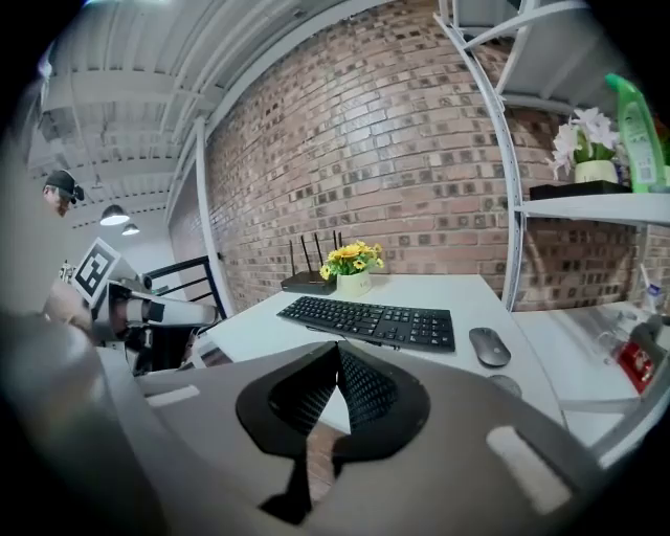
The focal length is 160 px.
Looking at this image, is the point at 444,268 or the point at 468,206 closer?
the point at 468,206

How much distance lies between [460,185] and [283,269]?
3.469ft

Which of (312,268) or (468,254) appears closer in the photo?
(468,254)

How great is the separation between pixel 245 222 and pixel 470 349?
4.755ft

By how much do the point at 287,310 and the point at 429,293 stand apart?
1.453 feet

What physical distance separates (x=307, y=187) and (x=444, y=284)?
2.536 feet

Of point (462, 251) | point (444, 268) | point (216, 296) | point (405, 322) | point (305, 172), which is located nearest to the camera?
point (405, 322)

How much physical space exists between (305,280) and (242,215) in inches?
37.11

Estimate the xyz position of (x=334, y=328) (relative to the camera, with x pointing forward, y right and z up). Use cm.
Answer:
(33.5, -0.3, -14.2)

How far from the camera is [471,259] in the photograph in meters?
0.494

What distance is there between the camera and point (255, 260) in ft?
3.946

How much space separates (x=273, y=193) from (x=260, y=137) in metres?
0.453

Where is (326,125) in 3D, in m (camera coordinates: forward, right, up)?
(0.628, -0.048, 0.690)

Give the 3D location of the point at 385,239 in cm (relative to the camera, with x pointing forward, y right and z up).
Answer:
(65.2, 21.4, 10.8)

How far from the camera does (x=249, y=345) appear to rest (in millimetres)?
339

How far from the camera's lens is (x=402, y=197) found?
0.571m

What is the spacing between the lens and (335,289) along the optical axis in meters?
0.600

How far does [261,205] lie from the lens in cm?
100.3

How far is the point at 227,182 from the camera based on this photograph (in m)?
1.180

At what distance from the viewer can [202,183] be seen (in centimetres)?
119.6

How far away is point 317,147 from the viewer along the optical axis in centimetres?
68.6

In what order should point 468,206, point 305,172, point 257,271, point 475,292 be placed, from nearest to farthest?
point 475,292 < point 468,206 < point 305,172 < point 257,271

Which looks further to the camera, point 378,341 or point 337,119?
point 337,119
